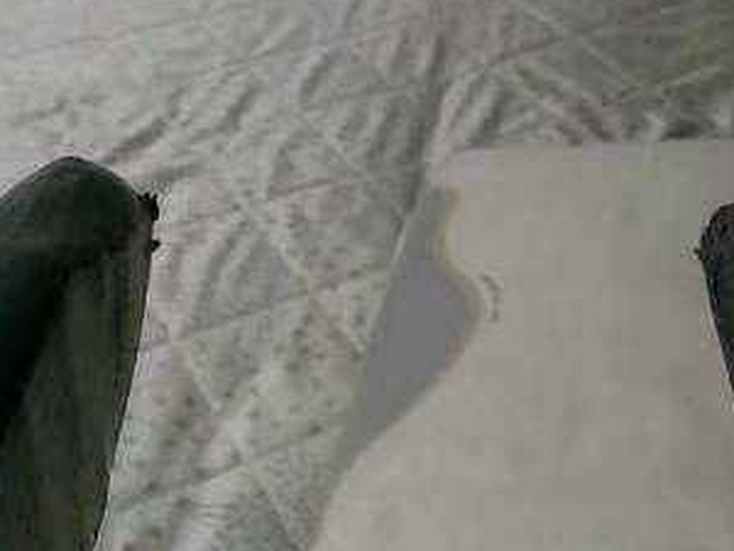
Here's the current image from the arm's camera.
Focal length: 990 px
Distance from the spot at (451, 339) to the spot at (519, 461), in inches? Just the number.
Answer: 3.3
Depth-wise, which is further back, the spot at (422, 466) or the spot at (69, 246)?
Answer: spot at (422, 466)
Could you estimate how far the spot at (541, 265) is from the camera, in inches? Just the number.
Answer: 17.1
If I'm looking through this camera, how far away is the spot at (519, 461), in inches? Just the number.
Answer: 13.7
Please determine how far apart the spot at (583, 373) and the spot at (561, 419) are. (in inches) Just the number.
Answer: 0.9
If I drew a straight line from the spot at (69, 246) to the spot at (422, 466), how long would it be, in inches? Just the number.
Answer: 11.9
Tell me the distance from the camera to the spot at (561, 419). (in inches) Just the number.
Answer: 13.9
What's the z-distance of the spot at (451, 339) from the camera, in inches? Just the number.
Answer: 16.6
